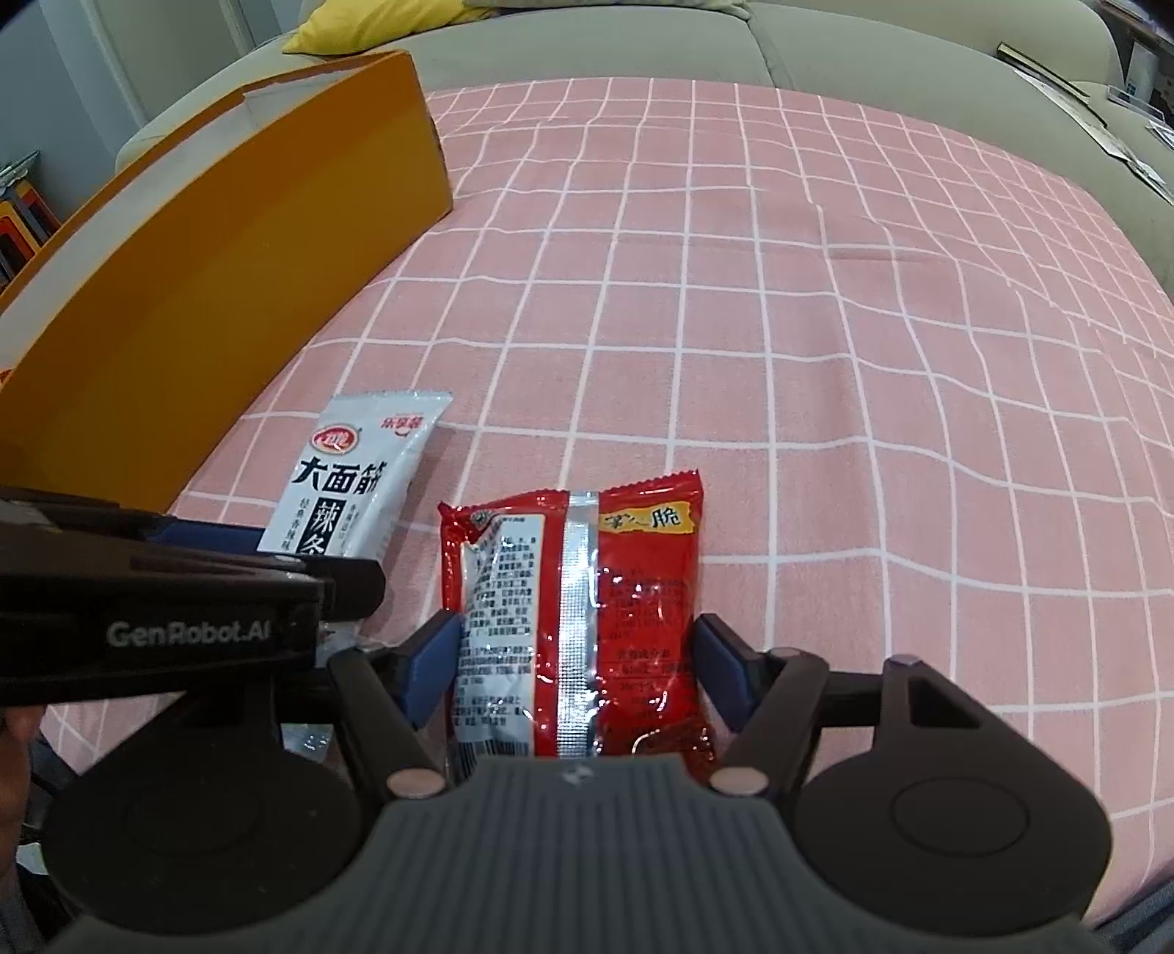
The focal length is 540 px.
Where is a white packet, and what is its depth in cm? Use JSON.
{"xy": [340, 505], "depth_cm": 17.2}
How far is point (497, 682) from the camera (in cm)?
11.6
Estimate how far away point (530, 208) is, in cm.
29.3
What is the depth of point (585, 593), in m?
0.129
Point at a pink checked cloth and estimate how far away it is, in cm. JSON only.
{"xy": [907, 356], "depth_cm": 20.8}
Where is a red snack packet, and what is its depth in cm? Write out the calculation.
Location: (572, 591)
Edge pixels: (464, 633), (691, 624)
Size in the image = sqrt((691 - 464)^2 + (633 - 624)^2) = 227 px
True size ≈ 5.4 cm
Distance = focal length * true size / size in the image = 540 * 5.4 / 227 = 12.8 cm
